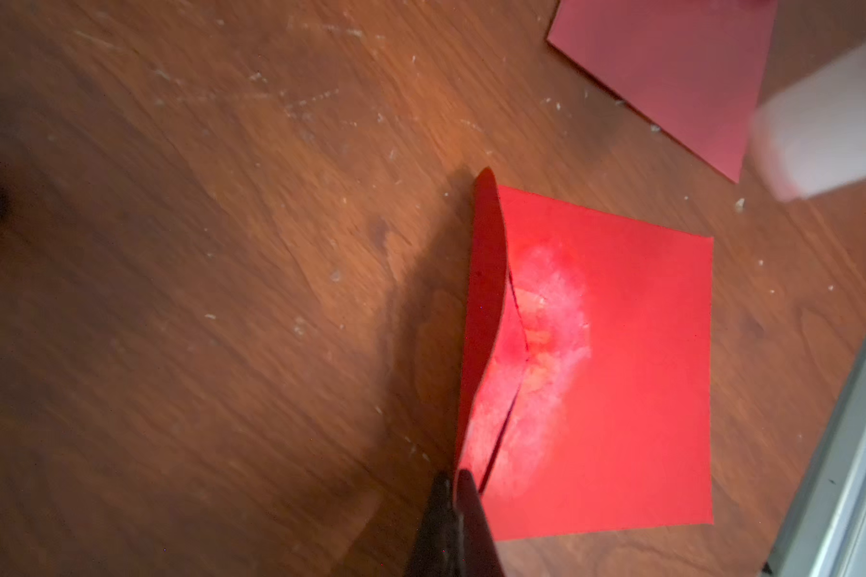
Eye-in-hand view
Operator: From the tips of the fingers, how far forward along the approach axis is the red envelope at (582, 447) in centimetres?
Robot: 2.0 cm in the pointing direction.
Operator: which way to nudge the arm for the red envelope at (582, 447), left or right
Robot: The red envelope at (582, 447)? right.
